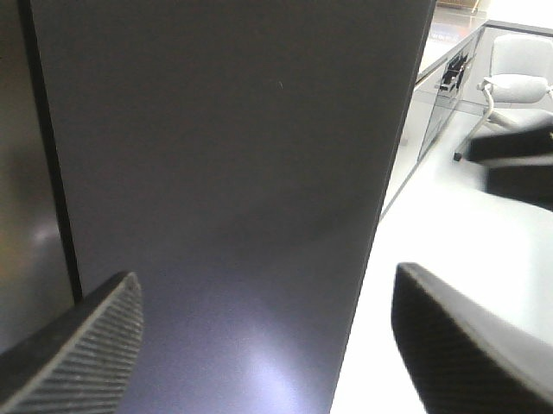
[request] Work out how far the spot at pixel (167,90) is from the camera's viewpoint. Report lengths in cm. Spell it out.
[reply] Forty-six centimetres
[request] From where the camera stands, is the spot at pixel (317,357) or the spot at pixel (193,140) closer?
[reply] The spot at pixel (193,140)
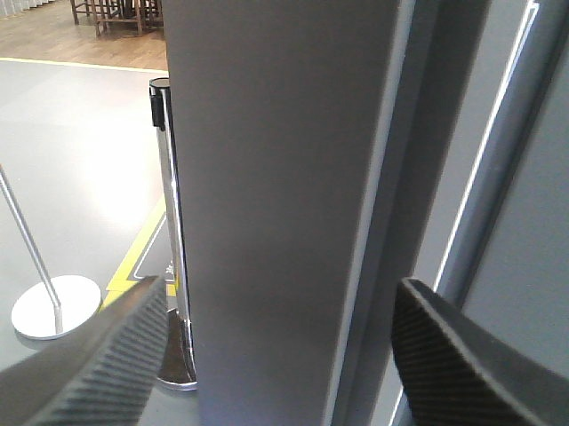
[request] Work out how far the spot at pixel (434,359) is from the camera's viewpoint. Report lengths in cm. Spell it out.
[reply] Nine centimetres
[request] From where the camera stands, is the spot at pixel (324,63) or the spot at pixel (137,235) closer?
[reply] The spot at pixel (324,63)
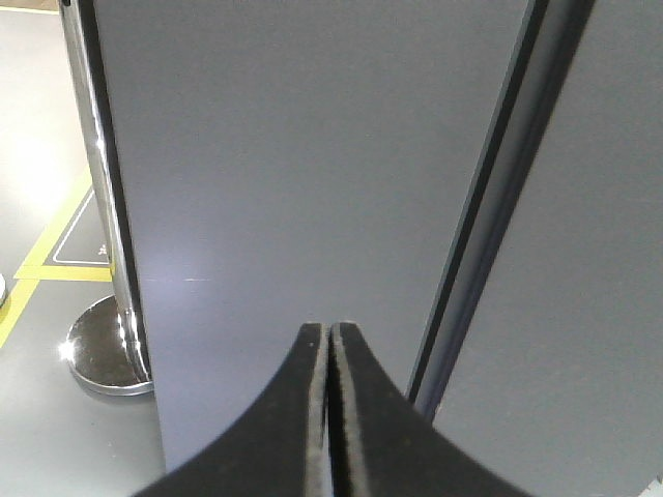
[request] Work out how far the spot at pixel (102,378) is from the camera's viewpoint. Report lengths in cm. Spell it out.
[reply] One hundred six centimetres
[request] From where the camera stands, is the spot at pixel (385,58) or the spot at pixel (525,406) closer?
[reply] The spot at pixel (385,58)
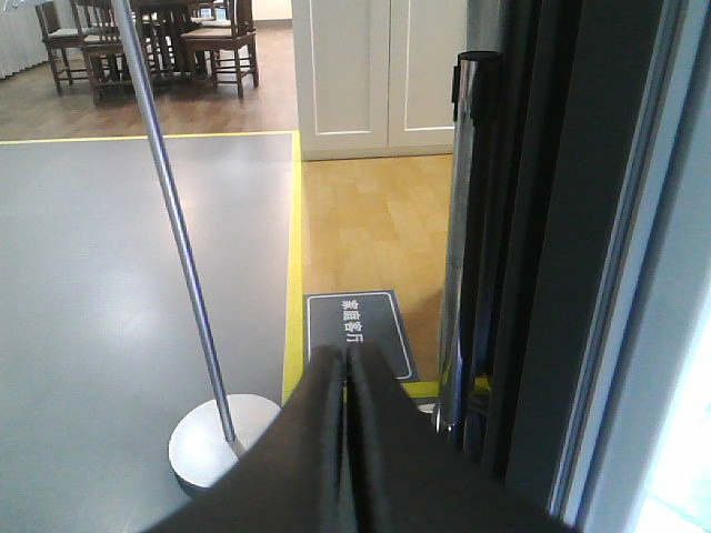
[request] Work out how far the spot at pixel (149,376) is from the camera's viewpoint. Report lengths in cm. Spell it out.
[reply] One hundred forty-five centimetres
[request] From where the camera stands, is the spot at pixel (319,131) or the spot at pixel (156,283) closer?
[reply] The spot at pixel (156,283)
